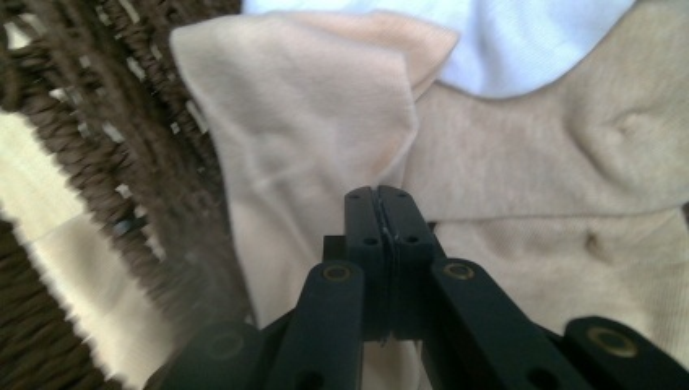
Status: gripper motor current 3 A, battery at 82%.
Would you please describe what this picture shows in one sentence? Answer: A black gripper with closed jaws is held over beige and white fabric items beside a dark brown woven surface that looks like a basket.
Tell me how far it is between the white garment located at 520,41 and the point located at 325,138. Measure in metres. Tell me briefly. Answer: They're about 0.067m apart.
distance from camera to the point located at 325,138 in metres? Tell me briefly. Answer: It's roughly 0.098m from the lens.
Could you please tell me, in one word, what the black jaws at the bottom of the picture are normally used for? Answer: Gripping
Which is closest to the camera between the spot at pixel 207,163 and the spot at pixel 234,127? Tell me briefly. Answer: The spot at pixel 234,127 is closer.
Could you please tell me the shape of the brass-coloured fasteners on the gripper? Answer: Round, like small rings
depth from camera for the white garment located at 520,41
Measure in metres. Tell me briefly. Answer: About 0.106m.
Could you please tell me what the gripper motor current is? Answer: It is 3 A.
